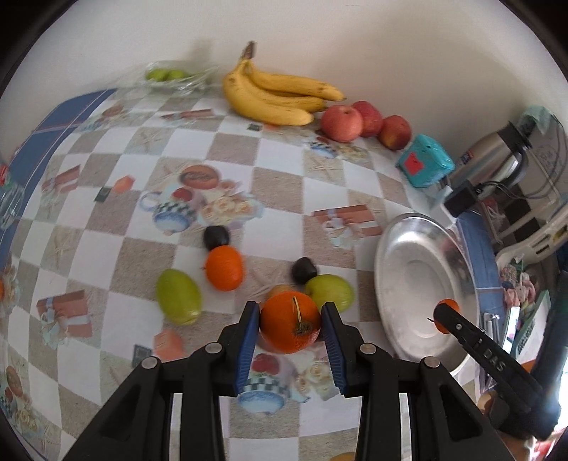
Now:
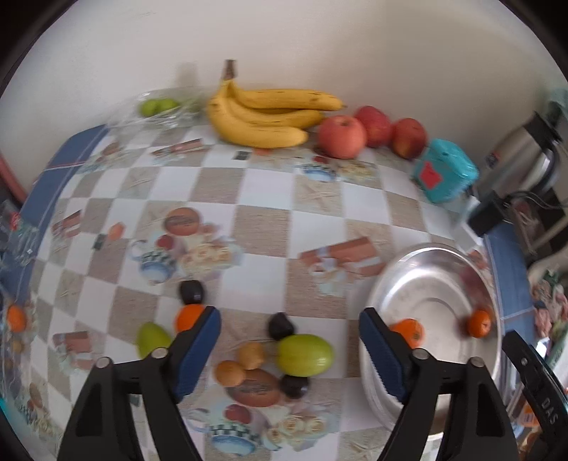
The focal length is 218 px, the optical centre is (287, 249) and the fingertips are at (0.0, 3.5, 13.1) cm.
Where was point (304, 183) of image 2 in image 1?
[311, 156]
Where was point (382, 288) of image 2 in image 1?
[383, 246]
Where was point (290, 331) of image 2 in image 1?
[314, 274]
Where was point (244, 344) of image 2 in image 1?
[269, 289]
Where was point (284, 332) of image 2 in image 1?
[308, 275]
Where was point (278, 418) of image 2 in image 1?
[305, 365]
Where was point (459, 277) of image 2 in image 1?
[441, 247]
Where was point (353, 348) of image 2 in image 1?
[362, 294]
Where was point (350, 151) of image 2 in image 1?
[349, 135]
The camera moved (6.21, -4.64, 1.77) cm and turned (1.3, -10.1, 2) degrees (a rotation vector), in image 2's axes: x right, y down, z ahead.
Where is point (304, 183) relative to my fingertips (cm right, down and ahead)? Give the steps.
In image 1: (311, 156)
Lens distortion: small
With the camera's turn undone = (311, 156) rotated by (-1.3, 10.1, -2) degrees = (347, 157)
Shift in x = 347 - 304 = 43 px
Pixels from centre = 347 - 287 = 60 px
Depth = (focal length × move right - pixels from centre × move ahead) / shift = (218 × 6.21 - 60 × 1.77) / 43 = (1353.78 - 106.2) / 43 = 1247.58 / 43 = 29.0 cm
Right of the camera ≈ 2.3 cm
Down from the camera ≈ -9.2 cm
Offset = (right, down, depth) - fingertips = (2.3, -9.2, 29.0) - (0.0, 3.5, 13.1) = (2.3, -12.7, 15.9) cm
Between the fingers? no
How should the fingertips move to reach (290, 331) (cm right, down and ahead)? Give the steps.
In image 1: (314, 274)
Lens distortion: small
With the camera's turn undone = (314, 274) rotated by (-1.3, 10.1, -2) degrees = (355, 278)
Shift in x = 355 - 290 = 65 px
Pixels from centre = 355 - 287 = 68 px
Depth = (focal length × move right - pixels from centre × move ahead) / shift = (218 × 6.21 - 68 × 1.77) / 65 = (1353.78 - 120.36) / 65 = 1233.42 / 65 = 19.0 cm
Right of the camera ≈ 0.2 cm
Down from the camera ≈ 7.5 cm
Offset = (right, down, depth) - fingertips = (0.2, 7.5, 19.0) - (0.0, 3.5, 13.1) = (0.2, 4.0, 5.9) cm
Between the fingers? no
